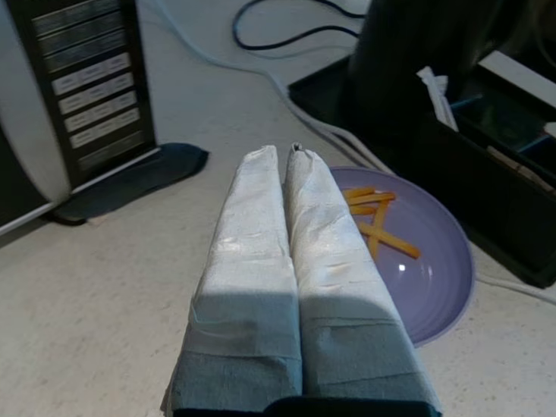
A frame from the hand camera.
In this image, the depth of the spot at <296, 136> is roughly 58 cm.
The spot at <551, 28> sits deeper in the scene than the spot at <541, 89>, by 101 cm.
The spot at <359, 45> appears at a camera distance of 54 cm.
Seen from the camera, the spot at <447, 260> lies further off than the spot at <76, 83> by about 10 cm.
A string stretched from the spot at <541, 89> to the spot at <359, 45> would measure 25 cm.
In camera coordinates, the spot at <50, 10> has a depth of 32 cm.
